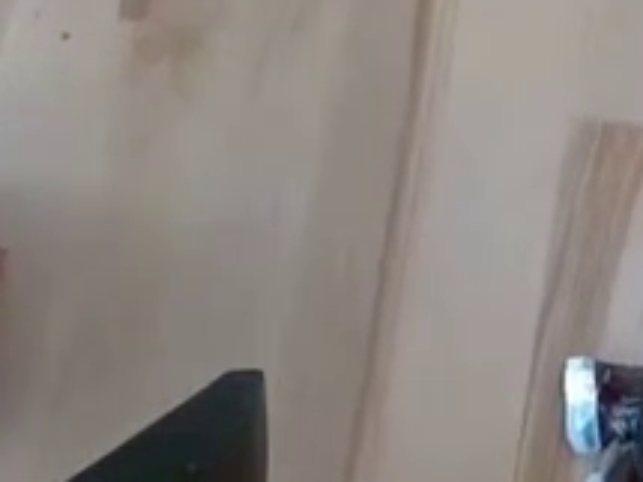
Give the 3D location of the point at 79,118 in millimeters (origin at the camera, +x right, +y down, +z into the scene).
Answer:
(-92, -47, 374)

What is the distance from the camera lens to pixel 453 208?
1.118 ft

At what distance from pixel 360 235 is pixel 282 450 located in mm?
80

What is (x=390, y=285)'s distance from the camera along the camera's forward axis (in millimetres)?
339

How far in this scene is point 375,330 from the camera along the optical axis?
13.27 inches

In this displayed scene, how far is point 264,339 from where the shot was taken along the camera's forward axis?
344mm

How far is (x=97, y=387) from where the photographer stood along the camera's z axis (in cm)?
35.1

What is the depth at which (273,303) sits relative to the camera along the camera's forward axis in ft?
1.134

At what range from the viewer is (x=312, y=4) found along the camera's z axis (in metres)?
0.366

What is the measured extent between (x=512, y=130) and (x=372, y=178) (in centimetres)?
5.3

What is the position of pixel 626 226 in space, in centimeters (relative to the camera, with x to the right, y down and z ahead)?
(10.5, -0.5, 32.8)

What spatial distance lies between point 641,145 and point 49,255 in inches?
8.59

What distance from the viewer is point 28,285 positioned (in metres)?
0.364

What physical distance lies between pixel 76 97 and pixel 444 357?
0.563 feet

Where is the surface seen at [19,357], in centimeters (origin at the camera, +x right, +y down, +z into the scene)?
(-11.0, 4.3, 35.9)

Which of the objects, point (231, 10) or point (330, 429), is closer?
point (330, 429)

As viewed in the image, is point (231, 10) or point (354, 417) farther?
point (231, 10)

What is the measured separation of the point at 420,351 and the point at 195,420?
24.6cm

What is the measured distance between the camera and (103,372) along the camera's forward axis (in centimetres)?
35.2

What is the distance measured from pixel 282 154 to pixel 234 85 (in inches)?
1.32

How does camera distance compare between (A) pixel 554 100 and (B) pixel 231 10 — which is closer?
(A) pixel 554 100
